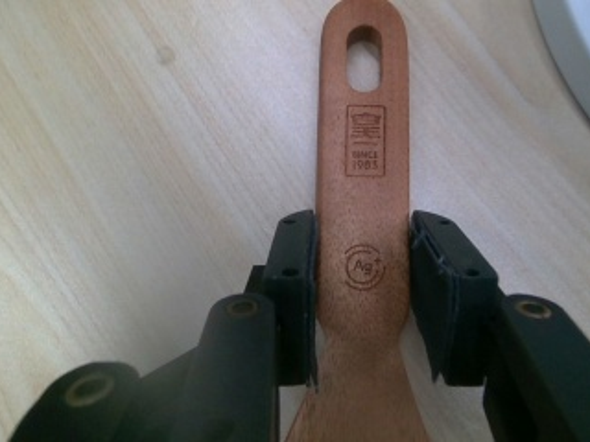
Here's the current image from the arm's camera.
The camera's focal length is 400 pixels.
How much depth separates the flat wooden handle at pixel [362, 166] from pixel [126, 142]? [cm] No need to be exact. Pixel [126, 142] is 3 centimetres farther back.
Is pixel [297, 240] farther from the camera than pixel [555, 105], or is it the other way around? Pixel [555, 105] sits farther back.
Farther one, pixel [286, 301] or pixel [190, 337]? Pixel [190, 337] lies farther out.
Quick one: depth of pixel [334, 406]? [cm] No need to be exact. 8 centimetres, roughly.
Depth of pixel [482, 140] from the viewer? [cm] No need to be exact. It's about 11 centimetres away.
